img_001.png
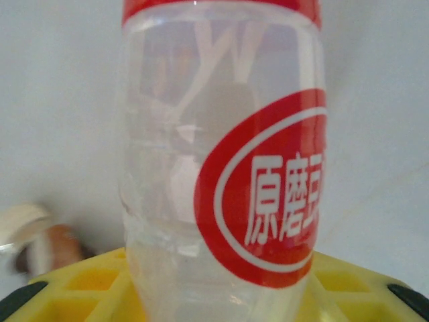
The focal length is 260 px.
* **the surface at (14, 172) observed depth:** 18.6 centimetres
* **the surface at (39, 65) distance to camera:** 17.7 centimetres
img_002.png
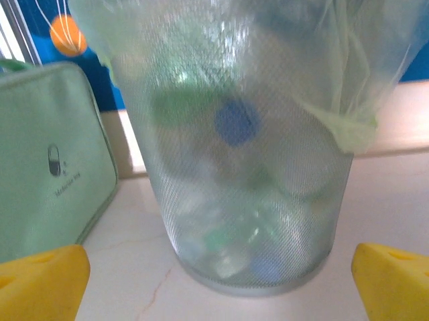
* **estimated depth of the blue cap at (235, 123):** 19.6 centimetres
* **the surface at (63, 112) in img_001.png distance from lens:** 17.9 centimetres
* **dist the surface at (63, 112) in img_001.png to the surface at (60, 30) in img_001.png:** 5.4 centimetres
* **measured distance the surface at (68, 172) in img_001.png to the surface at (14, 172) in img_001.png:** 4.1 centimetres
